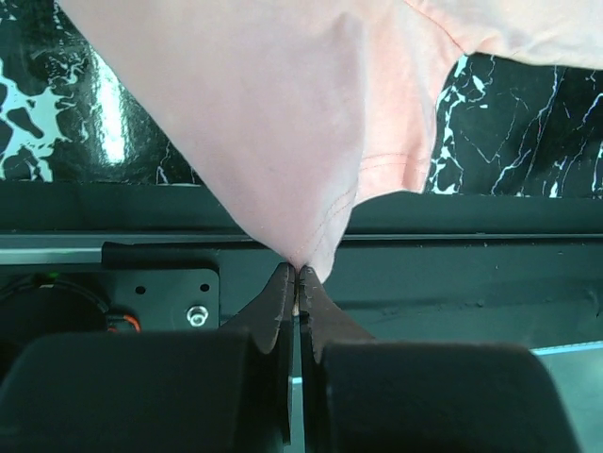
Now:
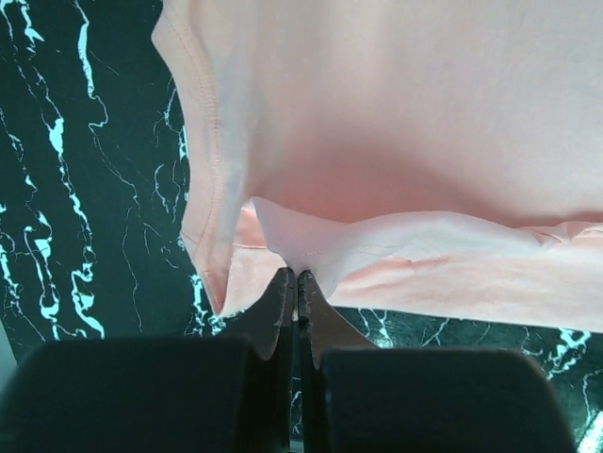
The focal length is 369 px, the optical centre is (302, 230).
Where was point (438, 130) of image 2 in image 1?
out of view
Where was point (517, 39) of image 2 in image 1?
out of view
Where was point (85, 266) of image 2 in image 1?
out of view
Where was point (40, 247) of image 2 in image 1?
out of view
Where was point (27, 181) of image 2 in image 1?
out of view
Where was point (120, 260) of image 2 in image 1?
out of view
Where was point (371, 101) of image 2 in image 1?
out of view
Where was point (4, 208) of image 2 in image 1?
out of view
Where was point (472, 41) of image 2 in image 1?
out of view
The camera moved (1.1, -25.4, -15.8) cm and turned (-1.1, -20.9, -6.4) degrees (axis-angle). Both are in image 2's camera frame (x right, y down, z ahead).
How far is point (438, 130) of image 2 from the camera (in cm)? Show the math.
Match in image 1: out of view, so can't triangulate
Depth ≈ 24.4 cm
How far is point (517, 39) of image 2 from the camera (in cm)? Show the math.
Match in image 1: out of view, so can't triangulate
Depth ≈ 21.7 cm
